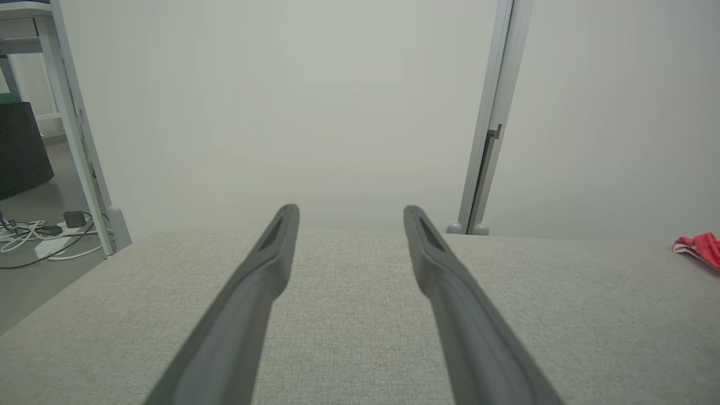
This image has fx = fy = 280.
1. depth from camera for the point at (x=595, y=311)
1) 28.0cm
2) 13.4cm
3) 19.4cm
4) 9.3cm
1) 28.0cm
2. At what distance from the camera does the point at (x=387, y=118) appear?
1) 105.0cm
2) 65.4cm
2) 65.4cm
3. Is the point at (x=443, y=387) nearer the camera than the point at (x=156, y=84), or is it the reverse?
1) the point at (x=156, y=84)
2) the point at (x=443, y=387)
2) the point at (x=443, y=387)
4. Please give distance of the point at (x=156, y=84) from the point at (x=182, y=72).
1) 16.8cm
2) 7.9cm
2) 7.9cm
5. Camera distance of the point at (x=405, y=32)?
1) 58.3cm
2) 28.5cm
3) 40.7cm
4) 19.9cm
1) 58.3cm
